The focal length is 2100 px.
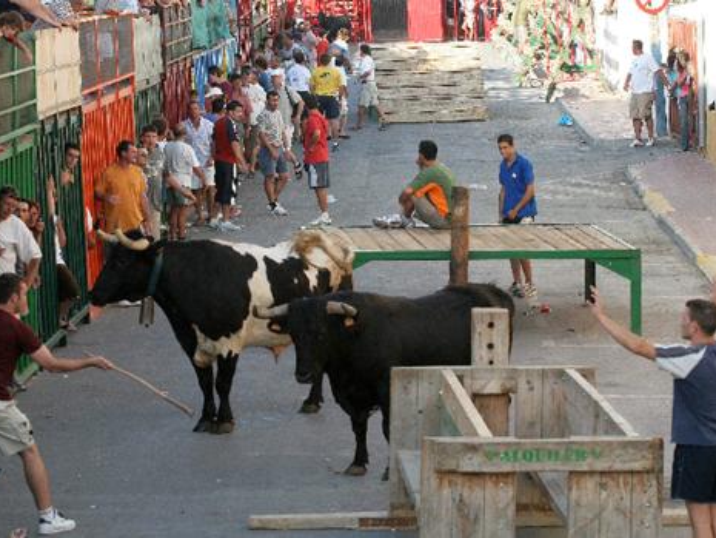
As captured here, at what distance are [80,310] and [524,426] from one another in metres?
9.88

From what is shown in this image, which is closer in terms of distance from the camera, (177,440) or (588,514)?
(588,514)

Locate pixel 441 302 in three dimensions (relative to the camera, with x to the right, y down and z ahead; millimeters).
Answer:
(593, 242, 15024)

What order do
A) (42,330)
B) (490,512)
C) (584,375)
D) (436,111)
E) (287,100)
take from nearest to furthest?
(490,512)
(584,375)
(42,330)
(287,100)
(436,111)

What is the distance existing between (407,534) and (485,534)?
2.67 m

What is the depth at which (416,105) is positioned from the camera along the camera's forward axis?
46.3m

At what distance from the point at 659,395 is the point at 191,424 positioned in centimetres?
395

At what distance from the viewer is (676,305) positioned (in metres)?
22.3

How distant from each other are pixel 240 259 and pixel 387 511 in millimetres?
4023

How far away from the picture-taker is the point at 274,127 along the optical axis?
3101cm

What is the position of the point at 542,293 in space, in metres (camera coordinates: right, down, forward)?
(2.03, 0.27, 23.13)

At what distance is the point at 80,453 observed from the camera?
51.7ft

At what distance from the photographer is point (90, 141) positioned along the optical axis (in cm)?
2266

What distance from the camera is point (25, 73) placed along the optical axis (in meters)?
19.0

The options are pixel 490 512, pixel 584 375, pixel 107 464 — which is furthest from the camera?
pixel 107 464

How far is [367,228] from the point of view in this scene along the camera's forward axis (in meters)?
22.4

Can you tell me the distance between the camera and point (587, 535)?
34.2 ft

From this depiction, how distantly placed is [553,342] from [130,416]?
5.04 metres

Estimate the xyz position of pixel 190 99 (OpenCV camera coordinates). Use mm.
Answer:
(-2701, -2726, 33793)

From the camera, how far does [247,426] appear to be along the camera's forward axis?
1673 cm

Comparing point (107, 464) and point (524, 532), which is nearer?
point (524, 532)

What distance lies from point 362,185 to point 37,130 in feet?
49.7
